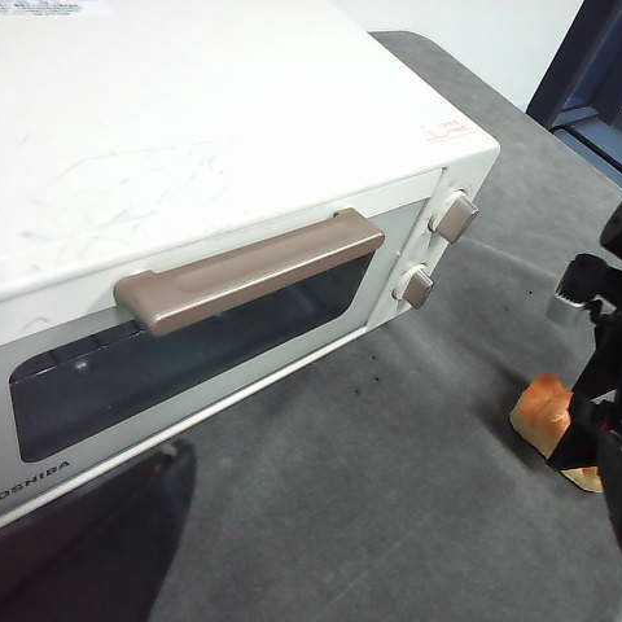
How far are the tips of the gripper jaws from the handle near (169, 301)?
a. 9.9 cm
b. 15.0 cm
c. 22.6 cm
b. 15.0 cm
